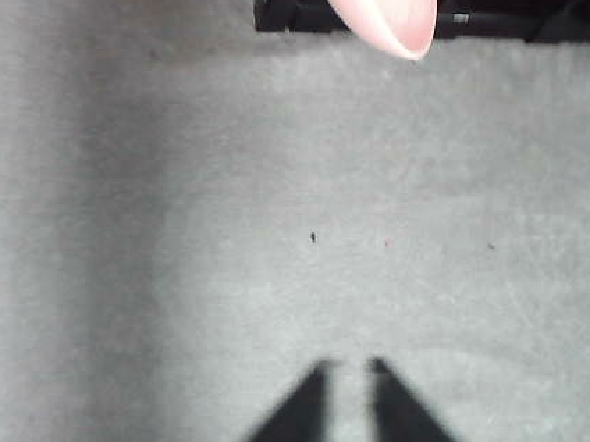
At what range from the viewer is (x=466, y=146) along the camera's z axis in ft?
1.216

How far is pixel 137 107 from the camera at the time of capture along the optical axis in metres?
0.324

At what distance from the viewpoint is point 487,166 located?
373 millimetres

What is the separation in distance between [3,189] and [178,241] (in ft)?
0.266

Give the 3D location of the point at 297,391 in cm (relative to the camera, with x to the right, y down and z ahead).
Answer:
(0.0, 2.9, 10.6)

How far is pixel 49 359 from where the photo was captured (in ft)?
0.993

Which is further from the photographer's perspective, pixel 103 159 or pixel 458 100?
pixel 458 100

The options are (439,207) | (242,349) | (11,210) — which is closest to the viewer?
(11,210)

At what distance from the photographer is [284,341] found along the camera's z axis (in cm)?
33.1

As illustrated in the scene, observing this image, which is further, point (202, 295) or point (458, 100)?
point (458, 100)

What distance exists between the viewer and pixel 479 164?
372 mm

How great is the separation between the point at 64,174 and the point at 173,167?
50mm

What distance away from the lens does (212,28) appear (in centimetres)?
33.8

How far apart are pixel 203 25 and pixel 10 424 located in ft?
0.699

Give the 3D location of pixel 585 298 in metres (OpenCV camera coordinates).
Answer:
(0.181, 0.048, 0.381)

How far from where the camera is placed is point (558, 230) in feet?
1.251

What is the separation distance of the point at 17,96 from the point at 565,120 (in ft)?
1.022

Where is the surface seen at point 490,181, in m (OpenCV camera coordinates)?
(0.118, -0.024, 0.372)

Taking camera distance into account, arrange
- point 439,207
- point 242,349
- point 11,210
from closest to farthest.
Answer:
point 11,210, point 242,349, point 439,207

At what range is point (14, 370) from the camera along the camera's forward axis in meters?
0.299

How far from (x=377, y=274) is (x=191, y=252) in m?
0.102

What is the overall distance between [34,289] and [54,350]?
30 millimetres

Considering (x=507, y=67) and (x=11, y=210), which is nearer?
(x=11, y=210)
